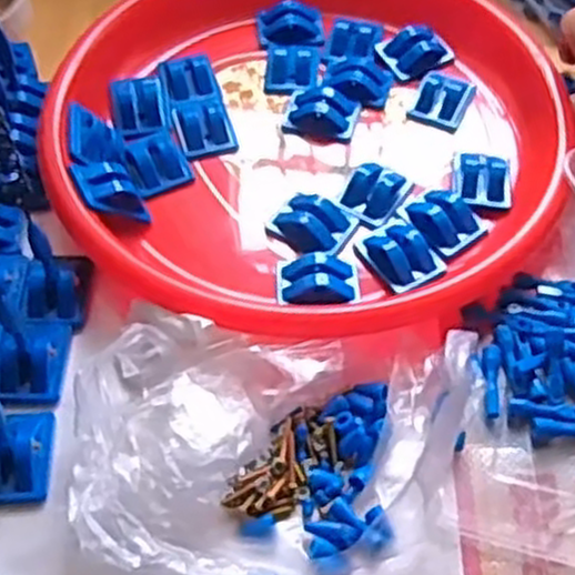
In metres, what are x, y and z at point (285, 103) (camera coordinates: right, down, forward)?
(-0.001, -0.114, 0.553)

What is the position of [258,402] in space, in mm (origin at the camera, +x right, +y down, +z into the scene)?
(-14, 54, 416)

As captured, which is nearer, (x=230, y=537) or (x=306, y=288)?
(x=230, y=537)

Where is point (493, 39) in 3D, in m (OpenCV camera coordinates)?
(0.131, -0.158, 0.560)

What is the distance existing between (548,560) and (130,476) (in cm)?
18.8

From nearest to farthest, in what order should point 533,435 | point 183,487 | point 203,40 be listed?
1. point 183,487
2. point 533,435
3. point 203,40

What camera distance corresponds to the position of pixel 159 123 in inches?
21.53

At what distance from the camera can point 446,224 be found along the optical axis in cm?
48.5

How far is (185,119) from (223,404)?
0.206 meters

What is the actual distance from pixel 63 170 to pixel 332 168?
157 mm

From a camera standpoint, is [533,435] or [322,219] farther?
[322,219]

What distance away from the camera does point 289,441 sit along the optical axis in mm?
415

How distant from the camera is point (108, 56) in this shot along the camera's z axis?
1.848 feet

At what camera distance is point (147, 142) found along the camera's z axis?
0.535 metres

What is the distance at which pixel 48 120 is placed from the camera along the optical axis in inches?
20.32

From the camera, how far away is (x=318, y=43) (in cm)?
59.8

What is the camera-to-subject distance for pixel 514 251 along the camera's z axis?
1.540ft

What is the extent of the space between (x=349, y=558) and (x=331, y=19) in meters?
0.373

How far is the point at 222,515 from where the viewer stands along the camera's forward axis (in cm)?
39.6

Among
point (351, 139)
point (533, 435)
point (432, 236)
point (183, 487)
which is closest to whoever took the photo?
point (183, 487)

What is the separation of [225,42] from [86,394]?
0.286 metres

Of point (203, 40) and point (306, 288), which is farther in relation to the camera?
point (203, 40)

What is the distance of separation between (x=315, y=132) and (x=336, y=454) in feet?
0.703
